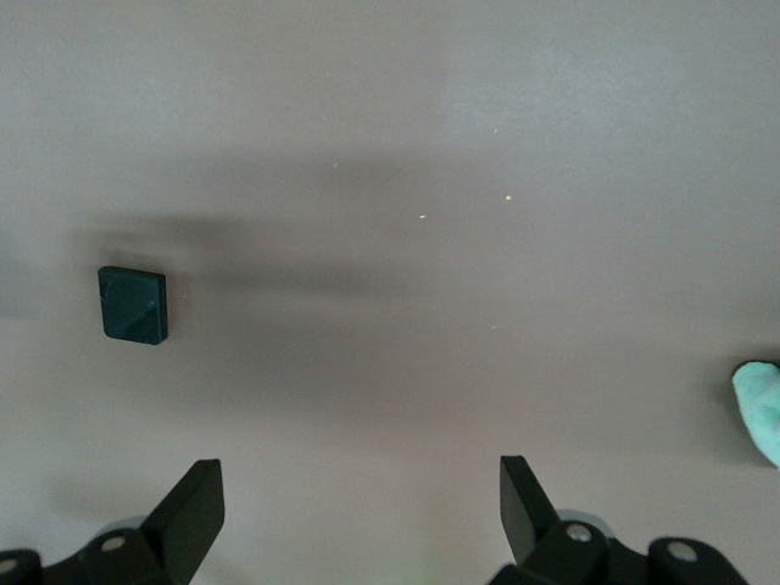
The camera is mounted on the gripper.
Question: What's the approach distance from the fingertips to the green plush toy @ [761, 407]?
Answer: Looks like 0.253 meters.

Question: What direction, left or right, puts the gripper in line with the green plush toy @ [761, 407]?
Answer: Confirmed: right.

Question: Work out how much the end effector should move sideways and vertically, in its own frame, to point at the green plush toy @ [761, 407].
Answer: Shift 0.350 meters to the right and 0.074 meters down.

